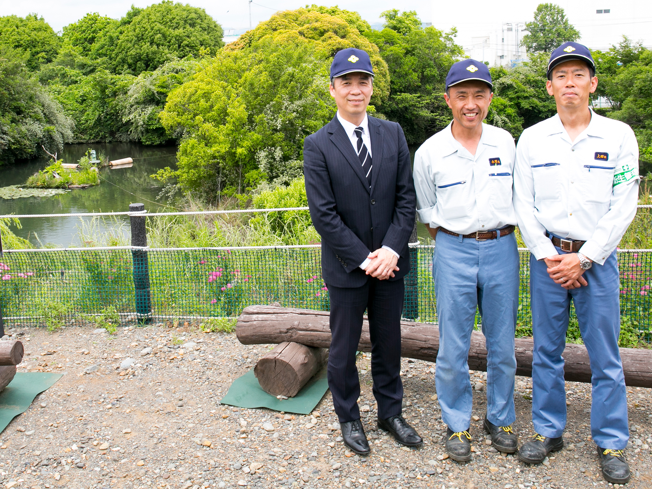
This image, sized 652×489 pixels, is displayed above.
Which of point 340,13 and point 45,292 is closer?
point 45,292

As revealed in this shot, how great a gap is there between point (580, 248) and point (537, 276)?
0.83 ft

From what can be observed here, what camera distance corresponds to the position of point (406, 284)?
5451mm

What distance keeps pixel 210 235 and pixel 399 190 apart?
7.01m

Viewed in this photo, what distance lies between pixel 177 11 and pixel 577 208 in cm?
5318

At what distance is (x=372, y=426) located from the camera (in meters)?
3.76

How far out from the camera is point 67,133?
37.4 meters

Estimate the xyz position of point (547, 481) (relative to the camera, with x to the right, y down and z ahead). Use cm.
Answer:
(108, 116, 321)

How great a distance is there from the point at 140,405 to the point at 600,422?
8.96 feet

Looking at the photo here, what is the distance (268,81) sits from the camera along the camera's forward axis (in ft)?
63.6

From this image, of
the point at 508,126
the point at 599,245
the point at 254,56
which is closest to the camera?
the point at 599,245

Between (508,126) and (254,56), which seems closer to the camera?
(254,56)

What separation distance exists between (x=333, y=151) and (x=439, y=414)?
175 cm

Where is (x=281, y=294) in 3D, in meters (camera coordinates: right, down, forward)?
(-0.42, 0.46, 5.98)

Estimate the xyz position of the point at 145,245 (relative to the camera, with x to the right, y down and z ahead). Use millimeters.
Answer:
(-1647, 7, 5757)

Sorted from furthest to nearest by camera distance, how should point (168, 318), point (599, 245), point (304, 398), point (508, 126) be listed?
point (508, 126) > point (168, 318) > point (304, 398) > point (599, 245)

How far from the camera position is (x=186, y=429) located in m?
3.80

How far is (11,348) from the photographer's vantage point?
3.89m

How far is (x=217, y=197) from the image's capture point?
20.0 meters

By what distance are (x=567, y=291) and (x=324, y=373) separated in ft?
6.06

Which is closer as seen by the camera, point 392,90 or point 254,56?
point 254,56

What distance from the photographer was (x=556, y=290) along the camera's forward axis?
3.23 metres

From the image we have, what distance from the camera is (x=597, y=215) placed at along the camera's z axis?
10.3ft
